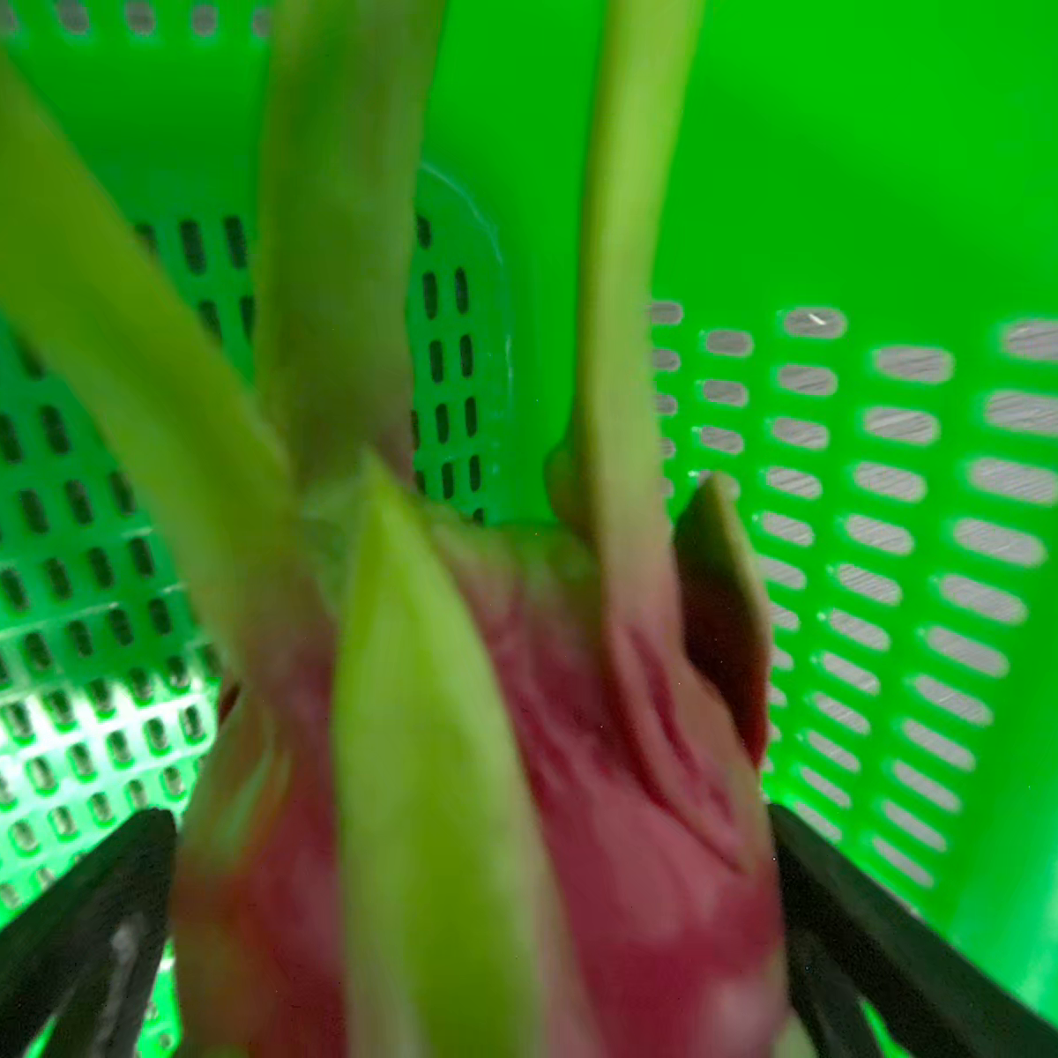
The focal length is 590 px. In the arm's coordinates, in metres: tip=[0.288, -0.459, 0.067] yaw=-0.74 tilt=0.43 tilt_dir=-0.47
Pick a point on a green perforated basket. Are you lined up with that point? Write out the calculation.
Green perforated basket: at (963, 277)
Where the gripper would land: (365, 679)
Error right in the picture: about 0.050 m
Error up in the picture: about 0.081 m
Picture right, in the arm's axes = (cos(yaw), sin(yaw)) = (cos(-0.74), sin(-0.74)) = (0.738, -0.674)
Picture up, in the arm's axes = (-sin(yaw), cos(yaw)) = (0.674, 0.738)
Move = error right * picture right + error up * picture up = 0.050 * (0.738, -0.674) + 0.081 * (0.674, 0.738) = (0.091, 0.026) m
Target = tip + move = (0.288, -0.459) + (0.091, 0.026) = (0.379, -0.433) m
Length of the move = sqrt(0.091^2 + 0.026^2) = 0.095 m
Lined up (within 0.02 m)? 0.095 >= 0.02, so no
